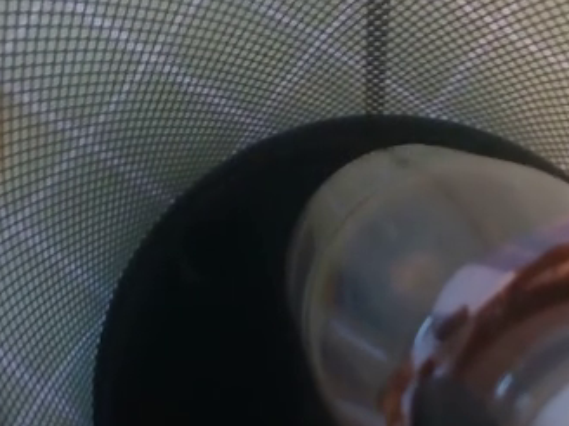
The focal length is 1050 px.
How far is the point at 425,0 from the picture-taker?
15.90 inches

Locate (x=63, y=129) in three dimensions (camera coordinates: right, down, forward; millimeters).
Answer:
(-83, -32, 396)

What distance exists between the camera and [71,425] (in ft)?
1.185

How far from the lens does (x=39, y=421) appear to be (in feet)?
1.185

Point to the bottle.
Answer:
(422,269)

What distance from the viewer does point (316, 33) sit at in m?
0.402

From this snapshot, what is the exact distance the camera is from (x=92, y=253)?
380 millimetres

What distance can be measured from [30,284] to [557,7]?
218 mm

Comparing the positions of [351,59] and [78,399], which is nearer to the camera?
[78,399]

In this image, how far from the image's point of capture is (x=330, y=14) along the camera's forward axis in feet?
1.325

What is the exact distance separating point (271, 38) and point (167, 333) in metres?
0.123

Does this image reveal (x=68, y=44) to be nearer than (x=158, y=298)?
No

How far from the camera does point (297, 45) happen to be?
0.401 metres

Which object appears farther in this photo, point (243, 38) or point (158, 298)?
point (243, 38)

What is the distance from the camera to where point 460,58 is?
39.6 cm

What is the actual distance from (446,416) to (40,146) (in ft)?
1.017

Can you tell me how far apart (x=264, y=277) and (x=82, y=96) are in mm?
108

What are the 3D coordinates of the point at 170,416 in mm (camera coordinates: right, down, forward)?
(-37, 67, 342)
